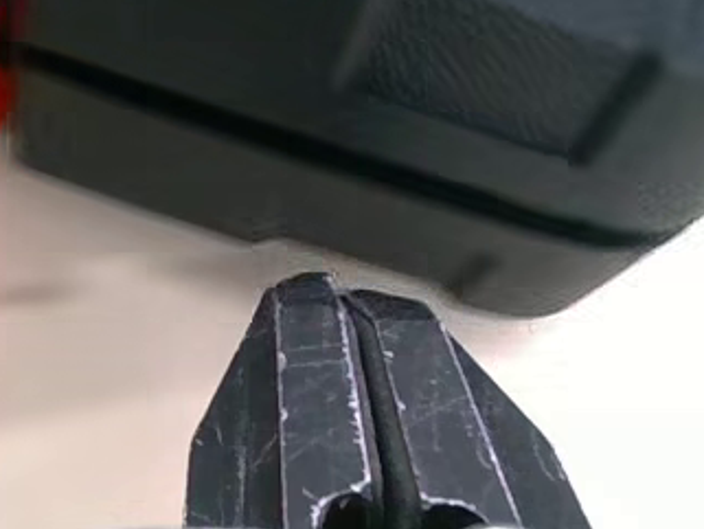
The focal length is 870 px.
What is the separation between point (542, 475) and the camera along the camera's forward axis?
0.218ft

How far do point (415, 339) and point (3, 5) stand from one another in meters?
0.060

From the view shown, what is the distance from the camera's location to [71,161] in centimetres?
11.6

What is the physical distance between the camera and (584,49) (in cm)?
9.2

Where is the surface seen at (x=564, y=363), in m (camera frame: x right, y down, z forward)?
(0.034, 0.016, 0.143)

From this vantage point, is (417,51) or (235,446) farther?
(417,51)

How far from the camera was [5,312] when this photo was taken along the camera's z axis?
4.46 inches

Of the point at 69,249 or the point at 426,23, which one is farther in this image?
the point at 69,249

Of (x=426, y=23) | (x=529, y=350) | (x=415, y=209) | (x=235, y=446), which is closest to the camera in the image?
(x=235, y=446)

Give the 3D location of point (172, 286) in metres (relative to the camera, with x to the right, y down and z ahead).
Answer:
(-0.025, 0.003, 0.122)

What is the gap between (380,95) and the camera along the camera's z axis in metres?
0.099

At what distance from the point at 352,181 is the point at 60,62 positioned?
37mm

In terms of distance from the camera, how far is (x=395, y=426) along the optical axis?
6.8cm

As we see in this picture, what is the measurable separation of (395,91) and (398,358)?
3.6 centimetres

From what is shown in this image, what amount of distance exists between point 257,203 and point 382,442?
0.185ft

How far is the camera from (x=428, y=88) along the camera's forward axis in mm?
98

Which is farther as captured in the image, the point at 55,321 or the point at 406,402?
the point at 55,321

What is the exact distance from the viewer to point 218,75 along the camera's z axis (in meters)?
0.097

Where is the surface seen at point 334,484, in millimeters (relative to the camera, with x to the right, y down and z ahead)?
(-1, 16, 62)

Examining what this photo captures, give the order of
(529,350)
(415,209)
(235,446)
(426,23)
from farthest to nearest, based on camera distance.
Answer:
(529,350)
(415,209)
(426,23)
(235,446)

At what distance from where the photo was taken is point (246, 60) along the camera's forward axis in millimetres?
95

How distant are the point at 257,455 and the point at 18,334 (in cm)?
6.0

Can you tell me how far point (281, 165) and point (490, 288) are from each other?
0.125ft
